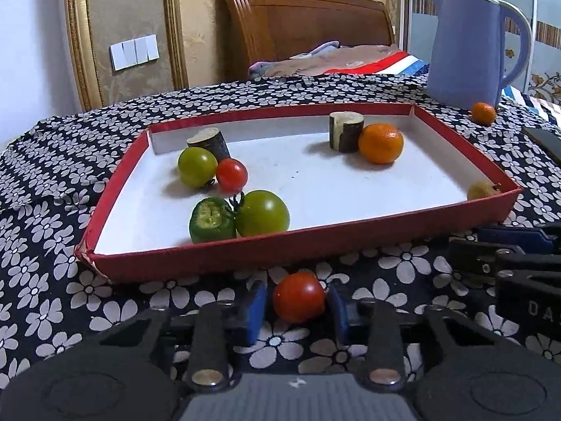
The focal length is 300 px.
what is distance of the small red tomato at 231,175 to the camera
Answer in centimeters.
23.9 cm from the camera.
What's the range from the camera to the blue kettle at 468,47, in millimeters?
It's about 419 mm away.
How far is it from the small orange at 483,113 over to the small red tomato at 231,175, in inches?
About 16.1 in apart.
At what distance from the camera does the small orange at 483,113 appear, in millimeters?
It's 401 mm away.
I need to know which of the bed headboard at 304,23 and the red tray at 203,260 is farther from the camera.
My answer is the bed headboard.
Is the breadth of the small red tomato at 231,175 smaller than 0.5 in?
no
